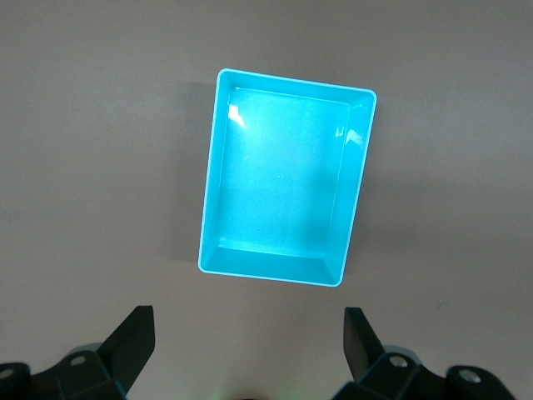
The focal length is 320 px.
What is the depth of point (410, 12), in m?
0.558
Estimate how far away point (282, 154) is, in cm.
59.9
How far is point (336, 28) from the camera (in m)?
0.559
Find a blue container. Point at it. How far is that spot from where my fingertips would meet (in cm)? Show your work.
Where the fingertips would meet: pixel (248, 325), depth ≈ 16.4 cm
Blue container: pixel (283, 192), depth ≈ 61.3 cm
Ahead = object depth − fingertip depth = 61.3 − 16.4 = 44.9 cm
Right of the fingertips ≈ 3.8 cm
Down from the fingertips ≈ -8.4 cm
Distance = √(ahead² + right² + down²) = √(44.9² + 3.8² + (-8.4)²) = 45.8 cm
